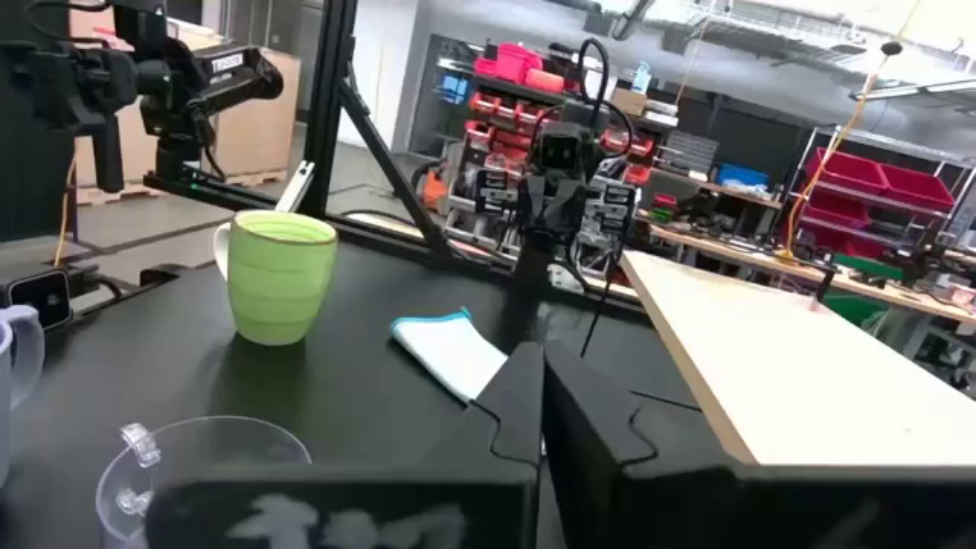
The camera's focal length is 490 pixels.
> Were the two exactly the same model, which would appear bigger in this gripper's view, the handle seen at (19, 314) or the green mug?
the handle
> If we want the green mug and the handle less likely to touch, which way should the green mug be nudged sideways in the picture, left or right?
right
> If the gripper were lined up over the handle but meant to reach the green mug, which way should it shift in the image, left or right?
right
